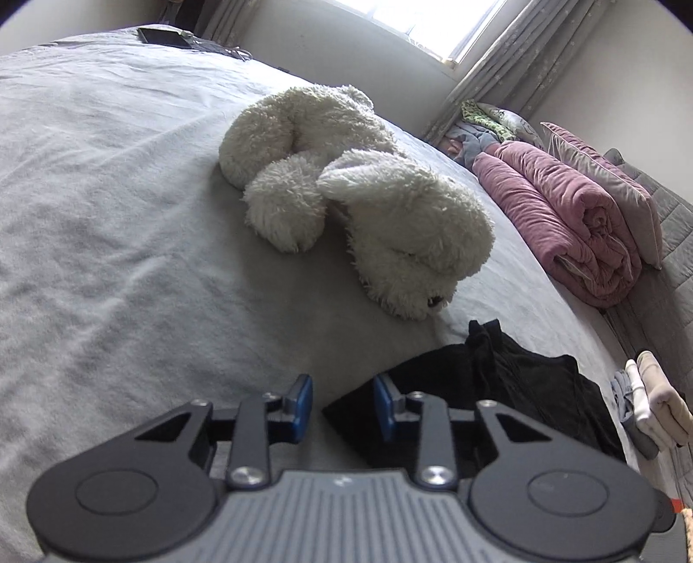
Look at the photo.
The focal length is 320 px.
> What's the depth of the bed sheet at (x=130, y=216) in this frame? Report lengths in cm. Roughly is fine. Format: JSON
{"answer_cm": 18}
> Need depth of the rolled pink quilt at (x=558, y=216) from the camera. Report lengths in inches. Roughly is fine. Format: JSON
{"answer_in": 30}
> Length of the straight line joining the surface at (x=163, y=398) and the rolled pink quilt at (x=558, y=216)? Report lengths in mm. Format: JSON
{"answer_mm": 995}
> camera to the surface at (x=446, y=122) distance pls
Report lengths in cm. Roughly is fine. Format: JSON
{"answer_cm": 179}
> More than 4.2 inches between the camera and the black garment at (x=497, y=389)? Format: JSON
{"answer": true}
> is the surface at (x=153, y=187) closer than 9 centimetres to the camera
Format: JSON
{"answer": false}
